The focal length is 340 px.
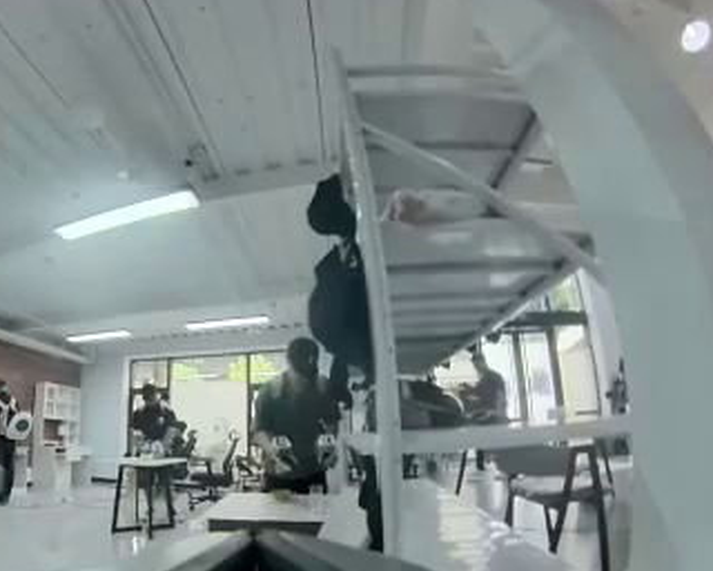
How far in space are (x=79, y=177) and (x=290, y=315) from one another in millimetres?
3242

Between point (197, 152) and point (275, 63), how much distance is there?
0.86m

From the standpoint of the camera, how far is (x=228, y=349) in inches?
180.25

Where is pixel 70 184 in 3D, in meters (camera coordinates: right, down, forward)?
(-2.182, -0.954, 2.080)

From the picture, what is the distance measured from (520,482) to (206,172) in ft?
9.26

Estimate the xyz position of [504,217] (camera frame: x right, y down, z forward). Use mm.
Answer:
(326, -154, 759)

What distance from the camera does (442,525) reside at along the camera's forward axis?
3.998 ft

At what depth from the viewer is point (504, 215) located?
748 millimetres

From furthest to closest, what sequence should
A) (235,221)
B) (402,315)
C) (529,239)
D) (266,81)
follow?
(235,221) > (266,81) > (402,315) > (529,239)

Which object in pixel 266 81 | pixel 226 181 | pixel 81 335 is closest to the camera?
pixel 266 81

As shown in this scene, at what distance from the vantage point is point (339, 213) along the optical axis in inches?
39.77

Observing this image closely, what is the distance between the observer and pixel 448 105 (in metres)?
0.98

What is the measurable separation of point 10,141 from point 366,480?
294.8 cm

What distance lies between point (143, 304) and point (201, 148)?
2831mm

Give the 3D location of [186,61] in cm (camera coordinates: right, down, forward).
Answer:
(-85.8, -131.7, 163.4)

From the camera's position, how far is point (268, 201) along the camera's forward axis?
2.88m

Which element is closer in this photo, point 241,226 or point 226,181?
point 226,181

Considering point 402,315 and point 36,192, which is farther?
point 36,192

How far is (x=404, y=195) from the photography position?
69.7 centimetres

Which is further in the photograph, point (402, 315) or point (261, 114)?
point (261, 114)

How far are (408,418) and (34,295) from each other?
4919 millimetres

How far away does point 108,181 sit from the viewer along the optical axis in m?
2.21

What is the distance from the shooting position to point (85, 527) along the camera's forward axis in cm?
210.0
